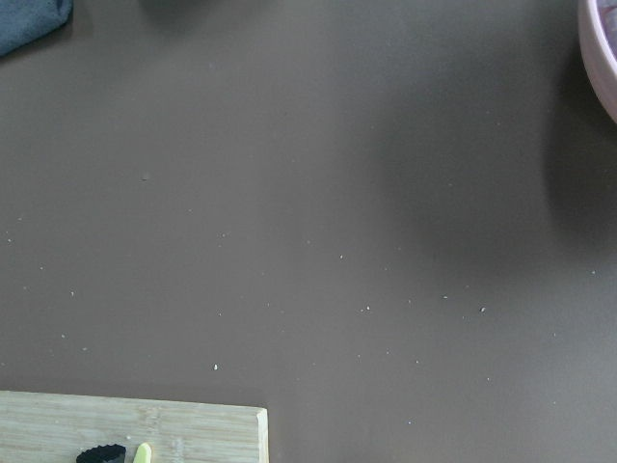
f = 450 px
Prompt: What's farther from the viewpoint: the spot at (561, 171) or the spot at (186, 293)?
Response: the spot at (186, 293)

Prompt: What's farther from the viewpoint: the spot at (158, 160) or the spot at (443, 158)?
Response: the spot at (158, 160)

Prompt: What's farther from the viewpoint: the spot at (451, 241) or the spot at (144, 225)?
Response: the spot at (144, 225)

